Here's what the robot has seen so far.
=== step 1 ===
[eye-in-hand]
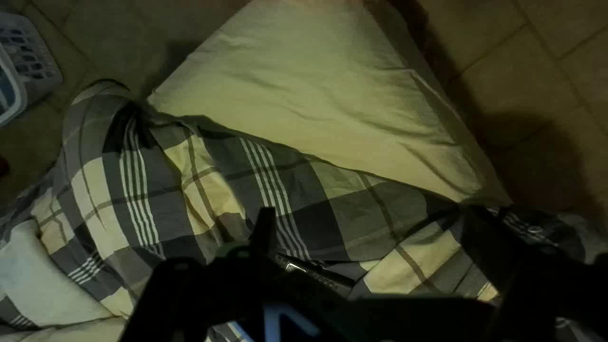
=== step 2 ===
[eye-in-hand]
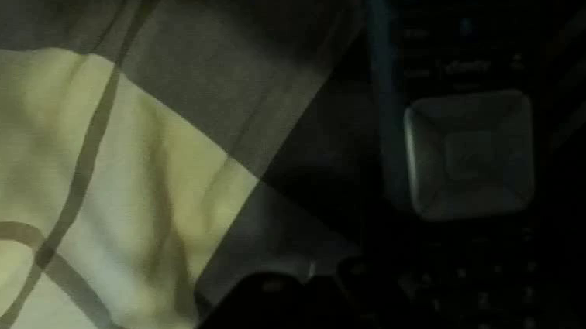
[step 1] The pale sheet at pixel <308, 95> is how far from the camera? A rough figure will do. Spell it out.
Five hundred fifty-one millimetres.

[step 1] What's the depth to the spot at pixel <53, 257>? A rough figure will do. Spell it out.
Seven hundred ninety-seven millimetres.

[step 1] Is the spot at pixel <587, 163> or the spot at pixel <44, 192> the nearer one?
The spot at pixel <44, 192>.

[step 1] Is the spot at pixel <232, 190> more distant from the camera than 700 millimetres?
Nope.

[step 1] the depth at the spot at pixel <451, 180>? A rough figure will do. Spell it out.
Five hundred eighty-six millimetres.

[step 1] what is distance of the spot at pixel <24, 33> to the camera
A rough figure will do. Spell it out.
One thousand two hundred seventy-eight millimetres.

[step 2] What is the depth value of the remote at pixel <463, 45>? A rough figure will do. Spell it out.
One hundred thirty-two millimetres.

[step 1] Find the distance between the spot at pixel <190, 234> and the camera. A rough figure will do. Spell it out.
Five hundred forty-two millimetres.

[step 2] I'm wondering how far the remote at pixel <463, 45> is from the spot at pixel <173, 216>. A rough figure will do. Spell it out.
One hundred twenty-seven millimetres.

